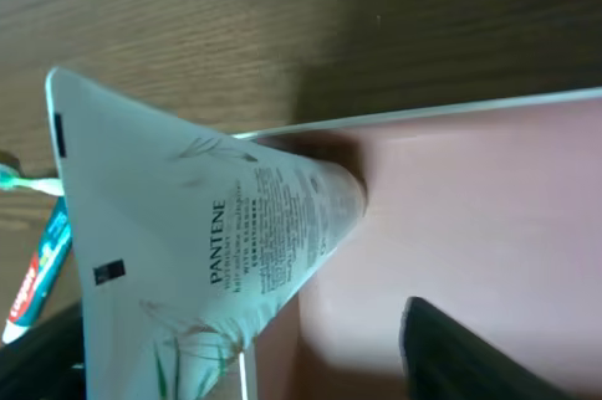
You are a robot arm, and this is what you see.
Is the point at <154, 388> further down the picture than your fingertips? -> Yes.
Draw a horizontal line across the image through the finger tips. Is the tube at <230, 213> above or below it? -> The tube at <230, 213> appears above the finger tips in the image.
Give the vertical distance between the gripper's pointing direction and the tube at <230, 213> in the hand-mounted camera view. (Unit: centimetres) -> The up/down move of the end effector in its own frame that lines it up with the tube at <230, 213> is 2.1 cm up.
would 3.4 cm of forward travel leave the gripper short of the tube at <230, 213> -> no
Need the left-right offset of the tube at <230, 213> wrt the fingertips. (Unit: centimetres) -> Lining my fingers up with the tube at <230, 213> takes a sideways move of 0.6 cm left.
